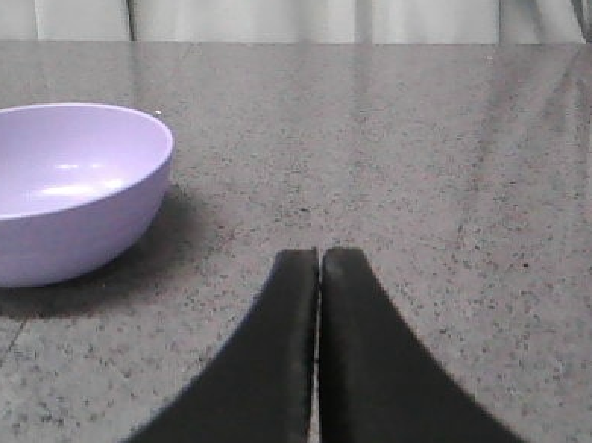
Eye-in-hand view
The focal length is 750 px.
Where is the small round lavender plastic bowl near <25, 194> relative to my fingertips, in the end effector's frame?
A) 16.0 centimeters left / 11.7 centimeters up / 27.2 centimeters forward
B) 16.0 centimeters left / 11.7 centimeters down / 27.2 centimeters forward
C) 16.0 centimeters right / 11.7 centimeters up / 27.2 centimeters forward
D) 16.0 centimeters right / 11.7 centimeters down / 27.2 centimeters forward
B
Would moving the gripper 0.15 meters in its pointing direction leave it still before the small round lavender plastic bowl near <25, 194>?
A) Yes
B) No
A
